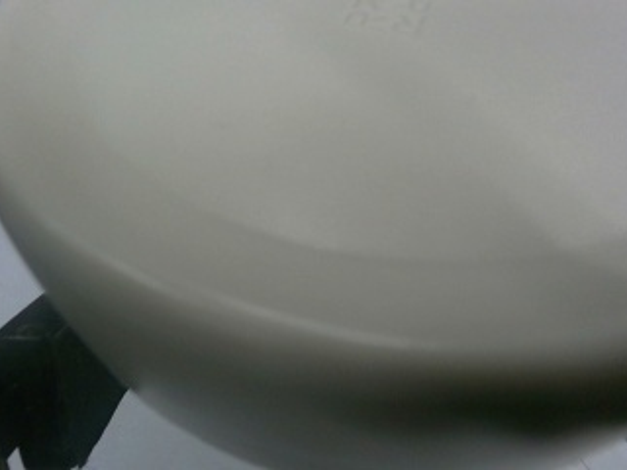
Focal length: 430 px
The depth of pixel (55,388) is 5.9 cm.
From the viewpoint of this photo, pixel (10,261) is 21.2 cm away.
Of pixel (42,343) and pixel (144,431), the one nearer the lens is pixel (42,343).
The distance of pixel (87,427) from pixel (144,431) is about 11.5 cm.
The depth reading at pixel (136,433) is 16.7 cm.
